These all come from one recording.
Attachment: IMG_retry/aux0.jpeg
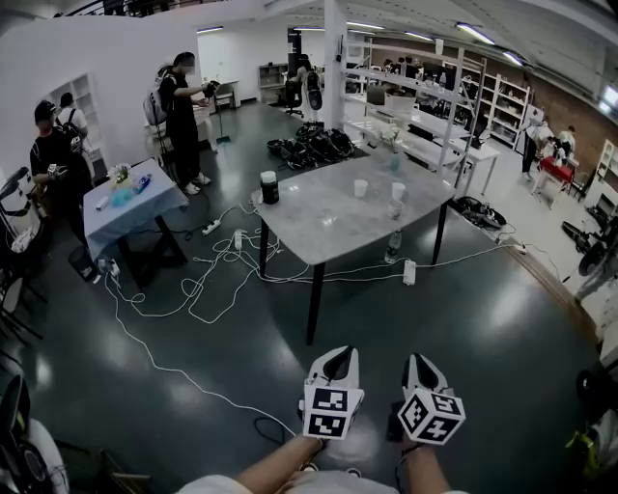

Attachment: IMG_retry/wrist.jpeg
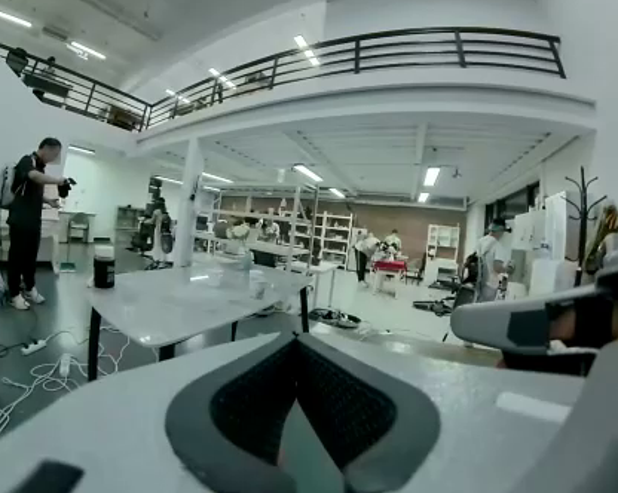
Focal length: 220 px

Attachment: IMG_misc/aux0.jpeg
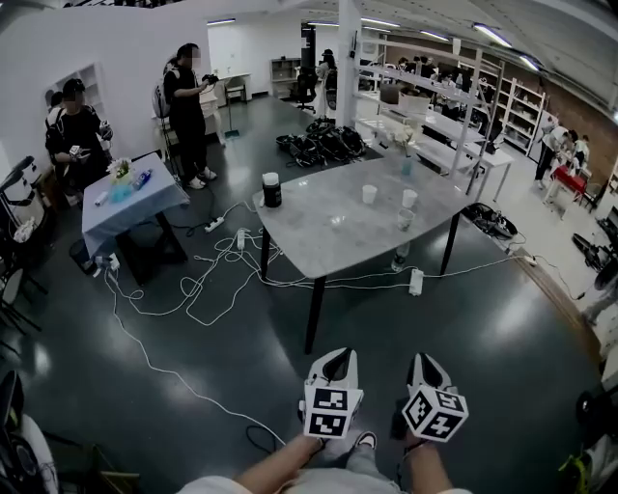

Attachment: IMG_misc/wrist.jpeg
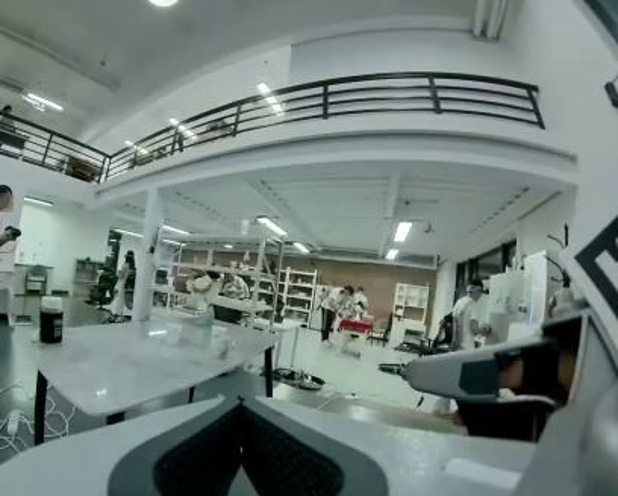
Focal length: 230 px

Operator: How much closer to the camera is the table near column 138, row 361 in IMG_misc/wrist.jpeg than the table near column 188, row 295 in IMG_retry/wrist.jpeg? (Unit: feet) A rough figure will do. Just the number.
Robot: 1
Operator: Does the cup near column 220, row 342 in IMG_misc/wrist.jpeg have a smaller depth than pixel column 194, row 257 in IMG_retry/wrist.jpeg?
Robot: yep
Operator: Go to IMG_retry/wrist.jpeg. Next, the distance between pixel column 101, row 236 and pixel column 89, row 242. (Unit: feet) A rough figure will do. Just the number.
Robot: 1
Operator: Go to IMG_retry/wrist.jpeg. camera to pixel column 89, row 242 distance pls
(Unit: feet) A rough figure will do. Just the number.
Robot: 13
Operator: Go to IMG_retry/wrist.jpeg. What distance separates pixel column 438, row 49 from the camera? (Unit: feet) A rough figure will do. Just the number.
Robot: 6
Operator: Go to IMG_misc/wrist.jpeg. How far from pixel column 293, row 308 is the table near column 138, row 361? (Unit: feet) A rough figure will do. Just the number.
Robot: 19
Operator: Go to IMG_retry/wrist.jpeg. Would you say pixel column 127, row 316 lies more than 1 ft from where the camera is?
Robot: yep
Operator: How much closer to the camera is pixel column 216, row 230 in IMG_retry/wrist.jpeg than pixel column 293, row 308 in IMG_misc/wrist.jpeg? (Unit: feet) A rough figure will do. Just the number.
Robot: 9
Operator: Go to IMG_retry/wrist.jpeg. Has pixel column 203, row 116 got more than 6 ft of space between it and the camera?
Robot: yep
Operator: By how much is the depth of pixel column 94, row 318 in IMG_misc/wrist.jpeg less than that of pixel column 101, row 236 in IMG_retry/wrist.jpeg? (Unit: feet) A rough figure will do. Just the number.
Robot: 5
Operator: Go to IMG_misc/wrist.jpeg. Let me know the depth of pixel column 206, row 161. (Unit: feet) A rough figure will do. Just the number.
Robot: 10
